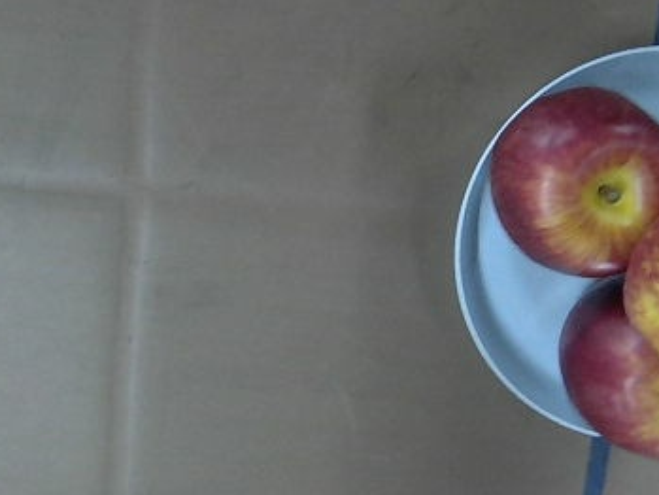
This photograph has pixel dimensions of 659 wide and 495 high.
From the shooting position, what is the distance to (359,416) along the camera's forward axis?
16.81 inches

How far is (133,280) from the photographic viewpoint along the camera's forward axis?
41.2 cm

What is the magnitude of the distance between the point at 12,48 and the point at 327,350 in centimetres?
20.2

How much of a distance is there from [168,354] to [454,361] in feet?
0.45

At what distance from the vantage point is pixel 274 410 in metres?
0.42

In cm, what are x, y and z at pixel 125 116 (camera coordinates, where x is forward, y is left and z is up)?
(39.8, 9.4, 6.0)

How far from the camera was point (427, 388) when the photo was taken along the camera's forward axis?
1.396ft

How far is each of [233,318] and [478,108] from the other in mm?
152

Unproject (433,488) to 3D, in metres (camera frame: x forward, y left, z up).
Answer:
(0.435, -0.051, -0.119)

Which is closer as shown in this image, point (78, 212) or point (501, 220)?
point (501, 220)

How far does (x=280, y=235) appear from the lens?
410mm

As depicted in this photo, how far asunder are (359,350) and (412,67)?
13.6cm

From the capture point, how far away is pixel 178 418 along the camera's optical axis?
0.42m

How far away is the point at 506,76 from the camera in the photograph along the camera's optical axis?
40.0 cm

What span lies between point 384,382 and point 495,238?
88 millimetres

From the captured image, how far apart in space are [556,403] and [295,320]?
0.13 metres

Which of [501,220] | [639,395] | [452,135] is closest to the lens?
[639,395]

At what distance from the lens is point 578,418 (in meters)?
0.40

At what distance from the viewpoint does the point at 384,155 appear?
1.330ft

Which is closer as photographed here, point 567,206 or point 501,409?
point 567,206

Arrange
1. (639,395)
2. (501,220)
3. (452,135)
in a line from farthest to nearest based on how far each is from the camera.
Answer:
1. (452,135)
2. (501,220)
3. (639,395)

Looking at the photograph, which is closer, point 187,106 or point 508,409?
point 187,106

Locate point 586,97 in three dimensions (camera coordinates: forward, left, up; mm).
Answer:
(361, -106, 62)
